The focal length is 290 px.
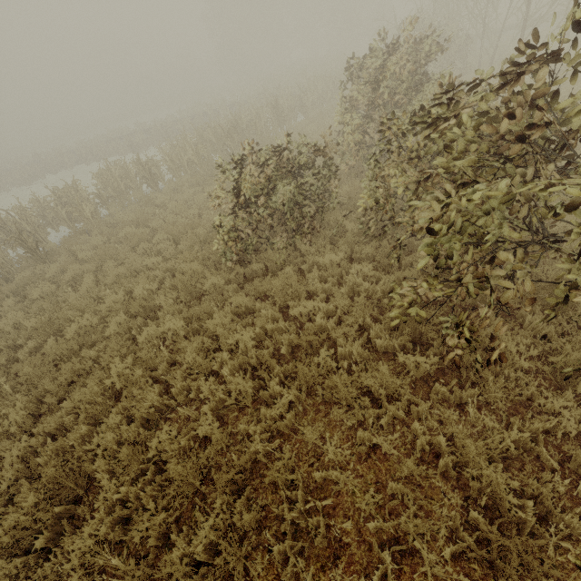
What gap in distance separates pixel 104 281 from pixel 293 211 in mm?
5553

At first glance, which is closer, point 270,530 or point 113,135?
point 270,530

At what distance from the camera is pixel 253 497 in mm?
3727

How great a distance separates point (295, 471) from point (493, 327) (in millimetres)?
3324

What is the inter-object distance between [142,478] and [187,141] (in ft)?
53.7

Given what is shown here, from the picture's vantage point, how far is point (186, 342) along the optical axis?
518cm

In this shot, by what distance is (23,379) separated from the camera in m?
5.91

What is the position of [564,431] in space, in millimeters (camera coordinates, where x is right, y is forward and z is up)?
(3239, 3438, -1670)

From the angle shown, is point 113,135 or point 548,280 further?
point 113,135

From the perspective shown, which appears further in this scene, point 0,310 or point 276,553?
point 0,310

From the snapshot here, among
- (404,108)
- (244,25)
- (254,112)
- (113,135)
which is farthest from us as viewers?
(244,25)

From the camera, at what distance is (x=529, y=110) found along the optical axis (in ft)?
10.6

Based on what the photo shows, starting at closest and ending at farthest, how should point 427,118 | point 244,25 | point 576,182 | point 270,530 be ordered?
point 576,182
point 270,530
point 427,118
point 244,25

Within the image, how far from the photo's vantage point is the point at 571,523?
2.68m

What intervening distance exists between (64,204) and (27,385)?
10950 mm

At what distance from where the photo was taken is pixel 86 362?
6086mm

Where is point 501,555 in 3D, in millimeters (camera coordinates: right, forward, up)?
(1946, 2678, -2439)

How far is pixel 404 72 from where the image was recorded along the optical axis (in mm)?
7207

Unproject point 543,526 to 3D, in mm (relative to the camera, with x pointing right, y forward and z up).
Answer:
(2543, 2922, -2369)

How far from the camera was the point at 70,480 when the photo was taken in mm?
4188

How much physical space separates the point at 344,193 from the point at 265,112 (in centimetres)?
1409

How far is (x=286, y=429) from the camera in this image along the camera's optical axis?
4195mm
